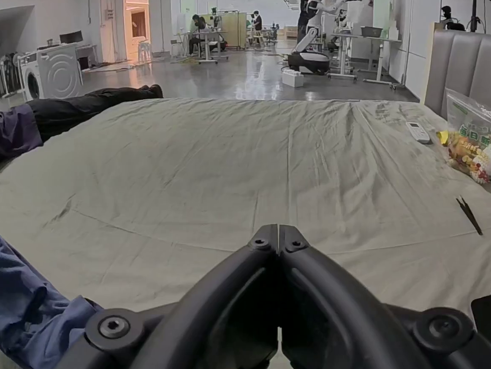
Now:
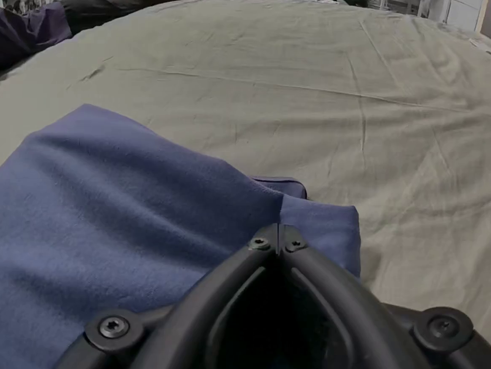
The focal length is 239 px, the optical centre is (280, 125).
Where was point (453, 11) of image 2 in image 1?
[411, 64]
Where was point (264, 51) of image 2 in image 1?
[187, 199]
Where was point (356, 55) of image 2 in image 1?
[264, 195]
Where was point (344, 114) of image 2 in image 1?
hidden
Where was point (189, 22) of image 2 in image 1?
[138, 146]
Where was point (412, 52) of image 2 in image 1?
[325, 175]
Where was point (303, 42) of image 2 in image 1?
[223, 182]
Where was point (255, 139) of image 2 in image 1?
[165, 298]
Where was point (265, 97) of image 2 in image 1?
[177, 259]
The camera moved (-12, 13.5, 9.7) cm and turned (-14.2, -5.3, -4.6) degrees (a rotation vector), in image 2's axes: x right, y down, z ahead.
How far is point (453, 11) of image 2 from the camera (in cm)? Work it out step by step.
Match in image 1: (411, 64)
Lens distortion: too large to triangulate
Estimated depth ≈ 238.3 cm
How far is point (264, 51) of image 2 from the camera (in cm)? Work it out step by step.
Match in image 1: (187, 199)
Lens distortion: too large to triangulate
Estimated depth ≈ 36.6 cm
